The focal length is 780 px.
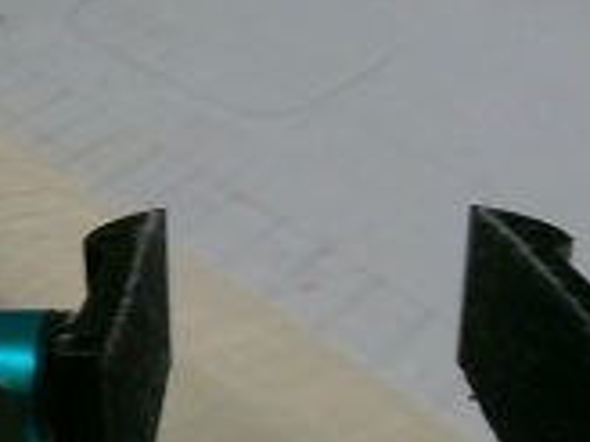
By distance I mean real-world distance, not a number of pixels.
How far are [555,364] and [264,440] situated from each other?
122 millimetres

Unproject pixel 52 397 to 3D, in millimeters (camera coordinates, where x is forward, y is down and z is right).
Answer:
(72, 17, -23)

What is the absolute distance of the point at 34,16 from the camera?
0.363 m

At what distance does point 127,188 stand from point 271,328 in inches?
3.14

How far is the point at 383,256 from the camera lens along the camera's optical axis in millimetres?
242

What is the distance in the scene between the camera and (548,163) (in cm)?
27.7

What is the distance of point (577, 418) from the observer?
0.079 meters

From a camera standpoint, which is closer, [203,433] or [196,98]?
[203,433]

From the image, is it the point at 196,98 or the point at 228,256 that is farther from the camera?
the point at 196,98

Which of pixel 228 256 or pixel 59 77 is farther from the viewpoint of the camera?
pixel 59 77

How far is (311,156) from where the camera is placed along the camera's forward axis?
28.0 cm

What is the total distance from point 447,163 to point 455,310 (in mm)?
69

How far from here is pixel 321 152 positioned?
28.3 centimetres

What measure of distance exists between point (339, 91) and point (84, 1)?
0.144m

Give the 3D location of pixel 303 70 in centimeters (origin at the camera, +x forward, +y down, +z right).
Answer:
(32.4, -6.2, 0.3)

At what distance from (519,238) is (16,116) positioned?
0.250m

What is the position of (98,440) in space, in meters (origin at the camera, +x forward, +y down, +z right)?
(0.072, 0.021, -0.019)

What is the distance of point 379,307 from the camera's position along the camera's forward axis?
227 millimetres

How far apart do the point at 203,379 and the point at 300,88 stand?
5.69 inches

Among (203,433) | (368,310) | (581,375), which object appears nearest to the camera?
(581,375)

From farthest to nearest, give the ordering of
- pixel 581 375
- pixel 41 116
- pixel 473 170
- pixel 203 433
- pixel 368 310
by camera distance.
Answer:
1. pixel 41 116
2. pixel 473 170
3. pixel 368 310
4. pixel 203 433
5. pixel 581 375

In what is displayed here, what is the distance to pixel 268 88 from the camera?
0.314 m

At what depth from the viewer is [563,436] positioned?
0.082 m
